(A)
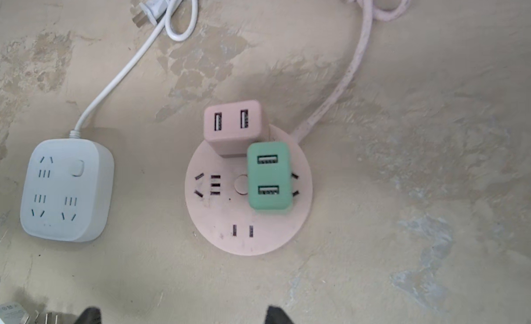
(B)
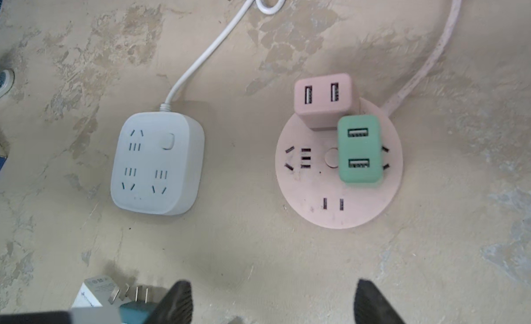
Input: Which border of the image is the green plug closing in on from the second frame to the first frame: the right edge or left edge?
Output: left edge
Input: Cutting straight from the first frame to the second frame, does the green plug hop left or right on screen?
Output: right
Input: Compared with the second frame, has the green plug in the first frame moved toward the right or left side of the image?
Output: left
